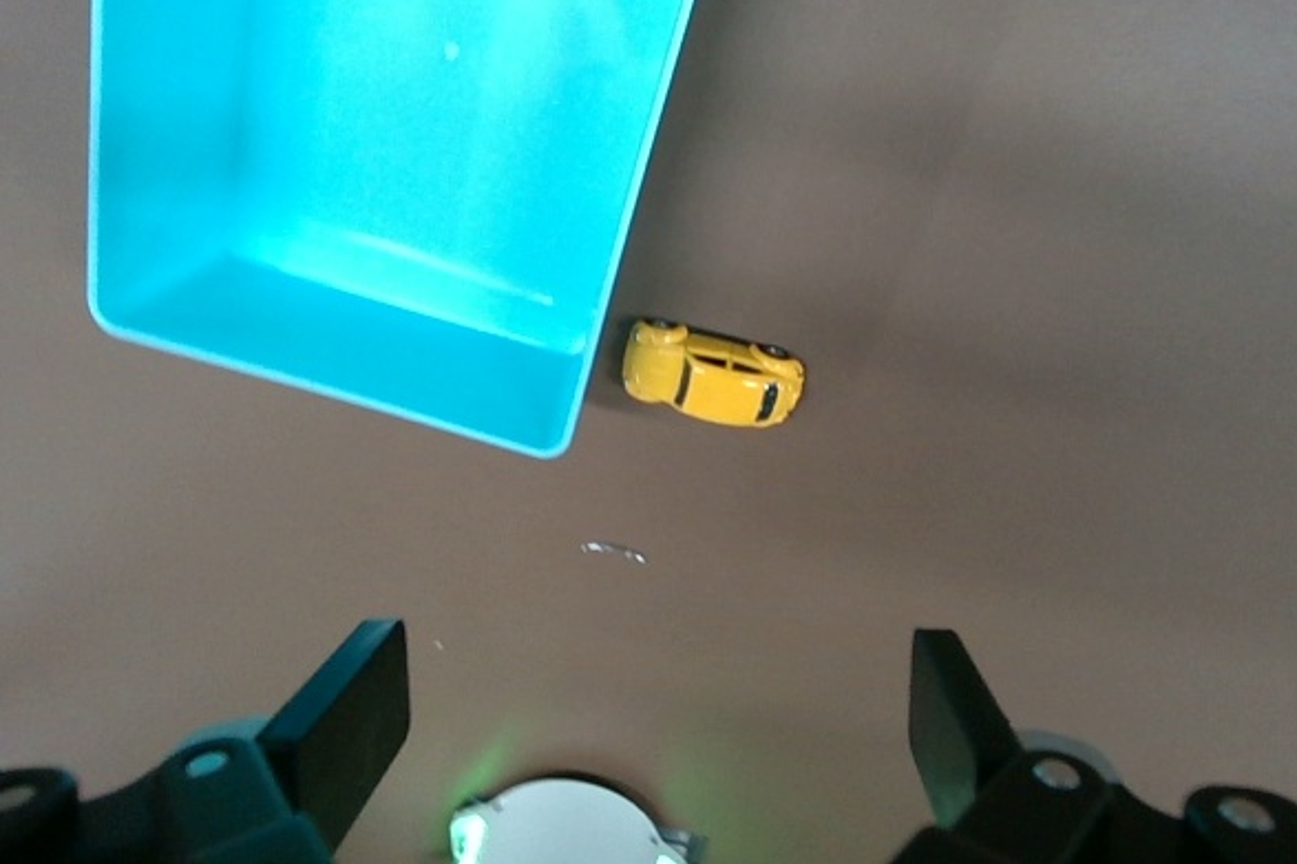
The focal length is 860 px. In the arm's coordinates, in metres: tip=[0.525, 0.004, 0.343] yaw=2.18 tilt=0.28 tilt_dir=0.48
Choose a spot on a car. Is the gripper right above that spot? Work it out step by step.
Car: pixel (714, 376)
Spot straight below the gripper: (717, 242)
Offset right in the picture ≈ -0.001 m
Offset up in the picture ≈ -0.068 m
Picture right, in the arm's axes = (cos(yaw), sin(yaw)) = (cos(2.18), sin(2.18)) = (-0.572, 0.820)
Picture up, in the arm's axes = (-sin(yaw), cos(yaw)) = (-0.820, -0.572)
Move = offset right × picture right + offset up × picture up = -0.001 × (-0.572, 0.820) + (-0.068) × (-0.820, -0.572) = (0.056, 0.038) m
Goal = tip + move = (0.525, 0.004) + (0.056, 0.038) = (0.581, 0.042) m
Distance to move = √(0.056² + 0.038²) = 0.068 m
Lined up (within 0.02 m)? 0.068 ≥ 0.02, so no
